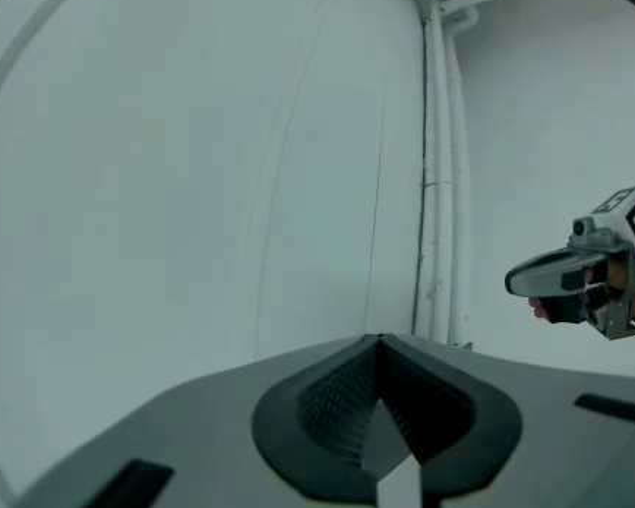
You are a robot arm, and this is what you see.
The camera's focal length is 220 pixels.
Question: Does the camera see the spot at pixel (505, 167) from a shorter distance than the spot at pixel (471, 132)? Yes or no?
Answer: Yes

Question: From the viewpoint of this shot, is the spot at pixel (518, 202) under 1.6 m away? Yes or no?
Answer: Yes

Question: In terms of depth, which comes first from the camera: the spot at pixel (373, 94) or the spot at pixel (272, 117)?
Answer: The spot at pixel (272, 117)

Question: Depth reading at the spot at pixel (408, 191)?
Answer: 0.657 m

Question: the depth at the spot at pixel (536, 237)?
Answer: 0.607 m

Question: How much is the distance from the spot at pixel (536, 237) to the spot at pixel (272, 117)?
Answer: 1.007 m

